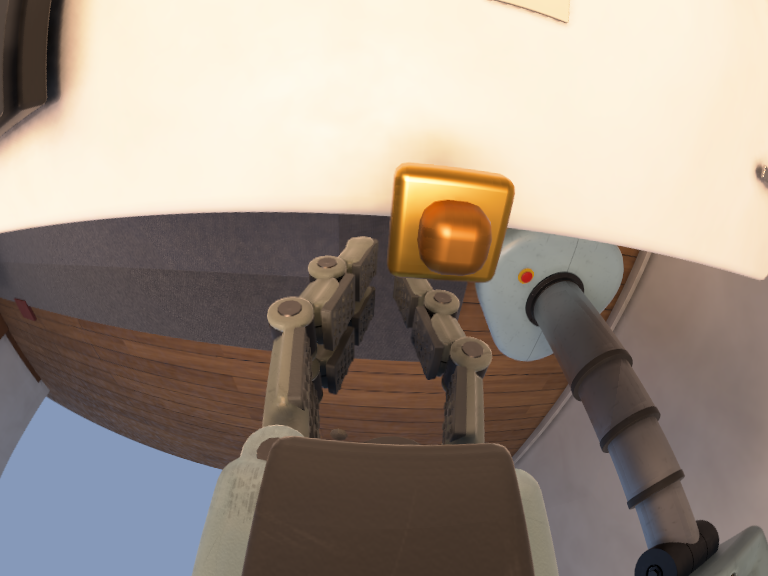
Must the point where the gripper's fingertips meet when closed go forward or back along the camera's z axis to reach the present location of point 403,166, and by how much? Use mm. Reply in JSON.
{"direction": "back", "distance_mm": 66}

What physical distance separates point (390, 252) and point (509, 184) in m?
0.041

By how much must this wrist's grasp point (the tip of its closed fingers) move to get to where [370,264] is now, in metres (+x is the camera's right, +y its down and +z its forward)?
(-0.006, -0.010, -0.012)

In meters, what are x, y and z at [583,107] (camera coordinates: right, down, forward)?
(0.118, -0.106, 0.132)

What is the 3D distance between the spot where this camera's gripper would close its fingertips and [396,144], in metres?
0.078

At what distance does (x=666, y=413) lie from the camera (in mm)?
744

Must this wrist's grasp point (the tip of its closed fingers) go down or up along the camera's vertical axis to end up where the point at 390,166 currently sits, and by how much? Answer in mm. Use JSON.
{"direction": "up", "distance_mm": 67}

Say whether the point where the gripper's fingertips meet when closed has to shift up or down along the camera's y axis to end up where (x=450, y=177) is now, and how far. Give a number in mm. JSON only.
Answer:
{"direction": "up", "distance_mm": 30}

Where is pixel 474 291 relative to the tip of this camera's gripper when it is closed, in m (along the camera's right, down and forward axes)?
(0.333, 0.013, 0.953)

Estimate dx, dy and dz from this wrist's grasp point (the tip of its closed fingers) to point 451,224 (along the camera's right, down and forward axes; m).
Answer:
(0.016, -0.016, -0.072)

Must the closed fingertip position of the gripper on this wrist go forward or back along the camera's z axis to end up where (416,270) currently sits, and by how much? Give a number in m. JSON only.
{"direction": "back", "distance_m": 0.052}

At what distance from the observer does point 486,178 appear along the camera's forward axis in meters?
0.079

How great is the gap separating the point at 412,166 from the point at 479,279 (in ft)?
0.136

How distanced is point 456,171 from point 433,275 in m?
0.033

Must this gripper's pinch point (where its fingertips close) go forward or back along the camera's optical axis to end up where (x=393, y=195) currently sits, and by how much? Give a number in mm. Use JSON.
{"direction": "back", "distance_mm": 62}

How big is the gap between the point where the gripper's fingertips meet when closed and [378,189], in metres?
0.060

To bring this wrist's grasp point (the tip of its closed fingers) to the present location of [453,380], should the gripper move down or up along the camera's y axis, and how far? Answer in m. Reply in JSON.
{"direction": "down", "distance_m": 0.029}

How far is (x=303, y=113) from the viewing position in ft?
0.470

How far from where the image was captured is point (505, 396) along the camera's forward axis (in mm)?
1470

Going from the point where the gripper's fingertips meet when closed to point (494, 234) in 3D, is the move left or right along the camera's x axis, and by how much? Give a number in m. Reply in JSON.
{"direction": "right", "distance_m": 0.032}
